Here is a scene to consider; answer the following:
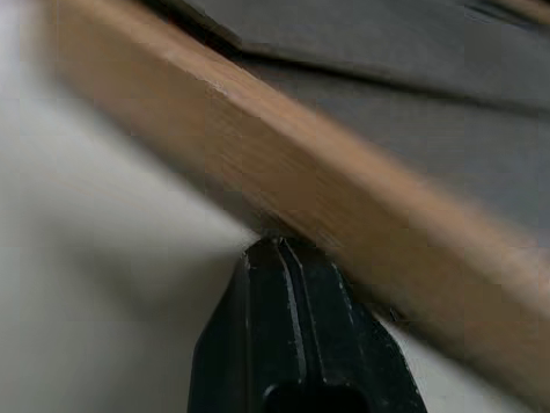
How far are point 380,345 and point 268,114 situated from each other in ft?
0.139

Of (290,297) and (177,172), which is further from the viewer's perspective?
(177,172)

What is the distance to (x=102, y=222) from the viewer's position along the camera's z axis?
0.294 ft

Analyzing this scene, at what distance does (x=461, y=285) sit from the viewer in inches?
3.03

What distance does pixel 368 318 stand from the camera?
0.072 m

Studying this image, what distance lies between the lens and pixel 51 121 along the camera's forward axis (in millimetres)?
100

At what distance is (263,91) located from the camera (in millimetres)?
84

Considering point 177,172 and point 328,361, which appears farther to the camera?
point 177,172

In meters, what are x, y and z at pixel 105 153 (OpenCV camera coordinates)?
(-0.038, -0.012, 0.102)

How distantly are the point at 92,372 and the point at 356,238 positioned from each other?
5.0 centimetres

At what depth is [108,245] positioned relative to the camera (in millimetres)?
87

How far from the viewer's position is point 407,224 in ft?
0.245

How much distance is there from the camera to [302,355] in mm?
61

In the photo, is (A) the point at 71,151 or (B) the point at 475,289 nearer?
(B) the point at 475,289

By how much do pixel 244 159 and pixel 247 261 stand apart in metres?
0.020

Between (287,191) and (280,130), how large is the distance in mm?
12

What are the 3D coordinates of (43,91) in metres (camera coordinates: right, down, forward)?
(-0.053, -0.026, 0.102)

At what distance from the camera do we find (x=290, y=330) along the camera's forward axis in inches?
2.50

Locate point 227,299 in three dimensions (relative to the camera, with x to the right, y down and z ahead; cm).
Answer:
(-0.8, 1.6, 7.6)

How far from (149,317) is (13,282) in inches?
0.99

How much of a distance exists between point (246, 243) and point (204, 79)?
3.4 cm
